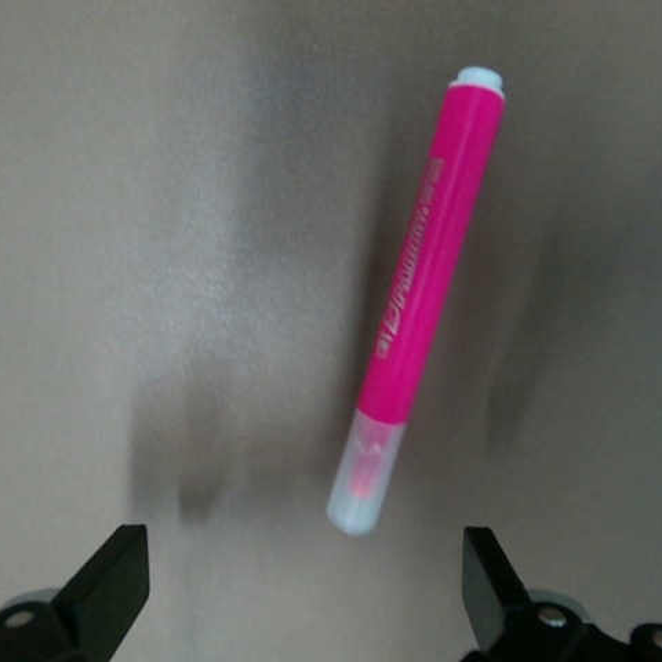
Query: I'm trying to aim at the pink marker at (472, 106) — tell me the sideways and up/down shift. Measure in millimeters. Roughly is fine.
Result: right: 41 mm, up: 119 mm
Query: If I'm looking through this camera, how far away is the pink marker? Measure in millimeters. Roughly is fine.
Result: about 124 mm
